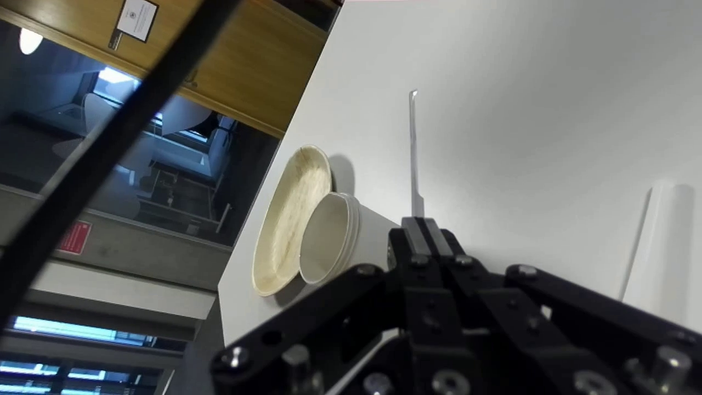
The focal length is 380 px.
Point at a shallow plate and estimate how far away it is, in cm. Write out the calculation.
Location: (303, 188)
Opposite edges: (261, 295), (319, 149)
Apparent span = √((319 - 261)² + (295 - 149)²) = 157 px
Actual span ≈ 23.9 cm
Distance from the camera = focal length × actual span / apparent span = 380 × 23.9 / 157 = 57.8 cm
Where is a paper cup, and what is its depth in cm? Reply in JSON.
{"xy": [357, 244], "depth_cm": 27.5}
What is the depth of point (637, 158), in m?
0.219
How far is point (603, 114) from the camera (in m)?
0.245
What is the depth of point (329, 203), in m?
0.321
